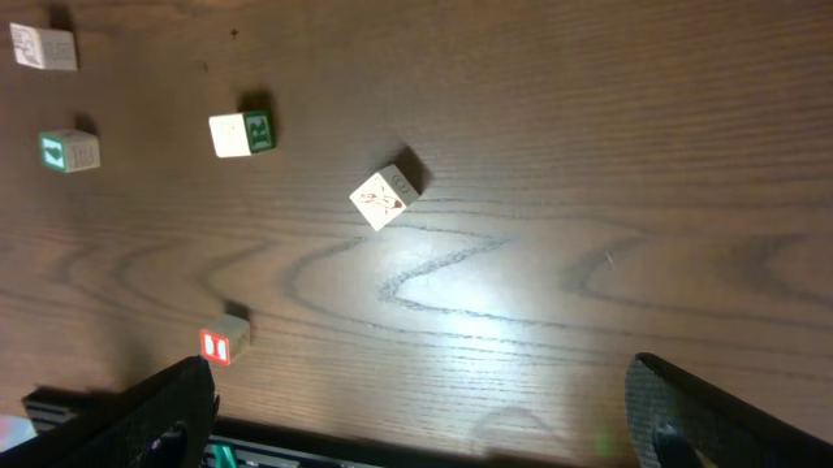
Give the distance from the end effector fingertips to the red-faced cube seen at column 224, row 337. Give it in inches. 13 inches
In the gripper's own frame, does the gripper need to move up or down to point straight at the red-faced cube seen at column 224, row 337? Down
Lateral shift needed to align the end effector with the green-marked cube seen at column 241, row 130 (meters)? Left 0.12 meters
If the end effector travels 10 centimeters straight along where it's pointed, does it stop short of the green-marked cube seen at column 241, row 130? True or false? True
